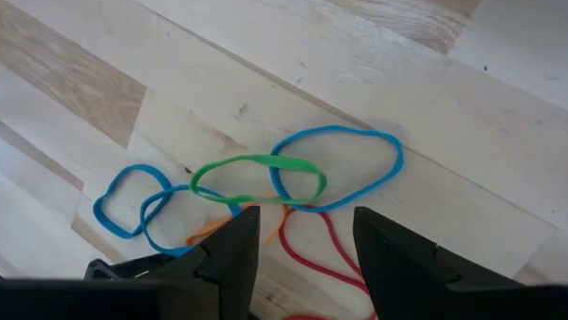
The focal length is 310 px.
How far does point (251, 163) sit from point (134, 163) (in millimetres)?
88

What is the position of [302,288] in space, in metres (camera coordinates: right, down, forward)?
(0.011, 0.076, 0.182)

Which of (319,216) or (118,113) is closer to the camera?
(319,216)

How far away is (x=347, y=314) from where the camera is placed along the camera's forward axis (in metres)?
0.175

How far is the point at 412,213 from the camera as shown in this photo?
0.514ft

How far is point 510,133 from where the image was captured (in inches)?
5.47

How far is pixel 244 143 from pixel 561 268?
0.542ft

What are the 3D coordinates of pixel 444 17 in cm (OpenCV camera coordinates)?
(7.2, -6.4, 14.1)

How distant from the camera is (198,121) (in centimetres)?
18.8

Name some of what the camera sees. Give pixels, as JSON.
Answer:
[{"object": "green band", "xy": [253, 179]}]

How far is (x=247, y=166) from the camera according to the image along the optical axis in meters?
0.182

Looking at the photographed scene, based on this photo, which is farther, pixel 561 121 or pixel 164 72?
pixel 164 72

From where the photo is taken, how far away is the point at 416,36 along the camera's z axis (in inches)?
5.71

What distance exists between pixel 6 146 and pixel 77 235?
0.097 m

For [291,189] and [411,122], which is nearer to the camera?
[411,122]

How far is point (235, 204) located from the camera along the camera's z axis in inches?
7.30

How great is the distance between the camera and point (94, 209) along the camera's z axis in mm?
222

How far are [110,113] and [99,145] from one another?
0.086ft
